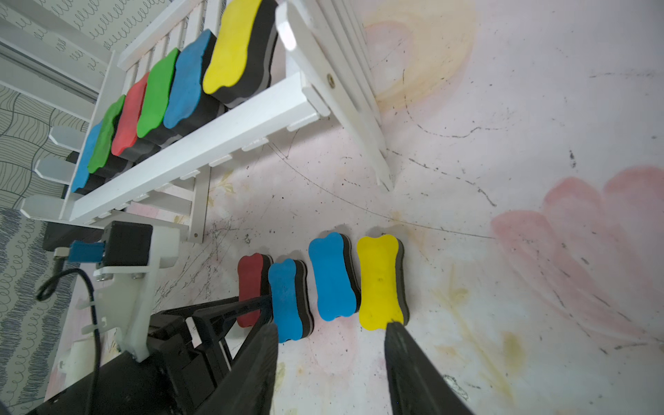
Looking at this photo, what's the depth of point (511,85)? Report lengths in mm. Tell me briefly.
Close to 201mm.

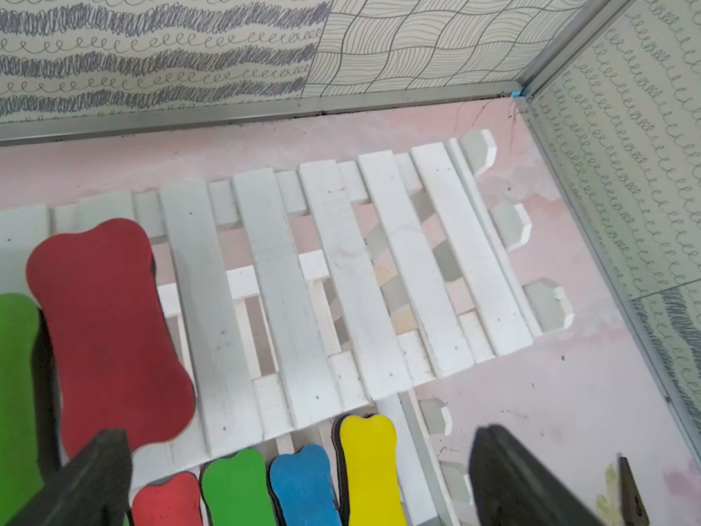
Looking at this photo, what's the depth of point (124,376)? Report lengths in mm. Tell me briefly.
Close to 131mm.

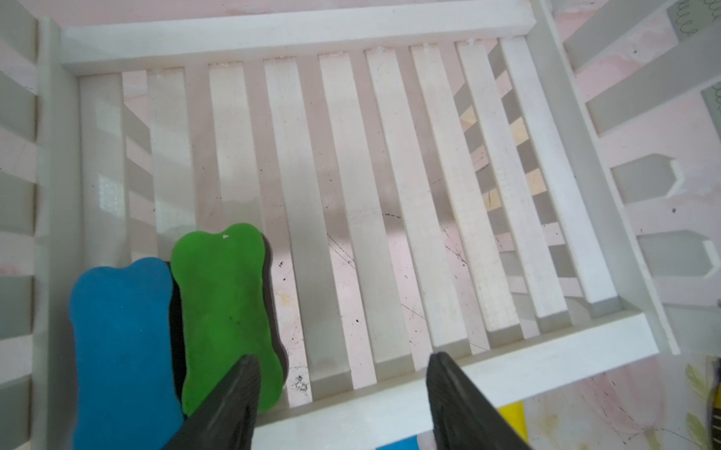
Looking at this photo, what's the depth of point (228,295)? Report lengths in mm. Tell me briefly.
Close to 112mm.

